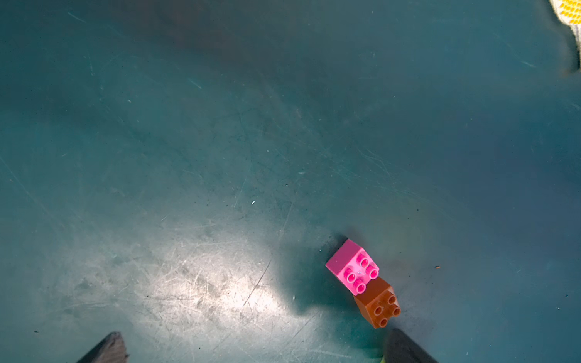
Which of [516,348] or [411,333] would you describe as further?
[516,348]

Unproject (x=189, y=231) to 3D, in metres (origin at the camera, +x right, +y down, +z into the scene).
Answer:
(-0.075, 0.035, 0.183)

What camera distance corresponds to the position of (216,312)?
20.9cm

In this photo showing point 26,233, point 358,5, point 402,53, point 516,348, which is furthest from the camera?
point 516,348

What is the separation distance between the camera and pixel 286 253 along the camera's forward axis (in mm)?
222

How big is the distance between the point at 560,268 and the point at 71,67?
1.922ft

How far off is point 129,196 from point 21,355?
0.421ft

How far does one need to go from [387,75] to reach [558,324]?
1.586ft

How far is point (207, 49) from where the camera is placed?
0.519ft

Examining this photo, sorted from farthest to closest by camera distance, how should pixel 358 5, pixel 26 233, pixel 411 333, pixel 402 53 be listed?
1. pixel 411 333
2. pixel 402 53
3. pixel 358 5
4. pixel 26 233

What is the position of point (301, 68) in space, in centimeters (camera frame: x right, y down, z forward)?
(0.7, -7.6, 18.7)

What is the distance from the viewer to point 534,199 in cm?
34.1

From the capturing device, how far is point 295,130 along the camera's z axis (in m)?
0.197

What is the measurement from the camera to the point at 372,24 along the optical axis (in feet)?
0.660

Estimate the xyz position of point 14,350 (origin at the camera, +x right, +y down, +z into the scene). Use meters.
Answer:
(-0.188, 0.108, 0.153)

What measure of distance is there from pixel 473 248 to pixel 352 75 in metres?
0.241

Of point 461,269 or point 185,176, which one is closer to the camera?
point 185,176

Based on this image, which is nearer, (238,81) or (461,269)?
(238,81)

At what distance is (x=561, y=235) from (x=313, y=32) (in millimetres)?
419

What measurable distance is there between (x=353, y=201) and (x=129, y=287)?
18.9cm

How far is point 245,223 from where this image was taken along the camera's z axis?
0.199m

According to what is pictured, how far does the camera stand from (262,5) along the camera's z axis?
6.53 inches

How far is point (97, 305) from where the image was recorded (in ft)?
0.553
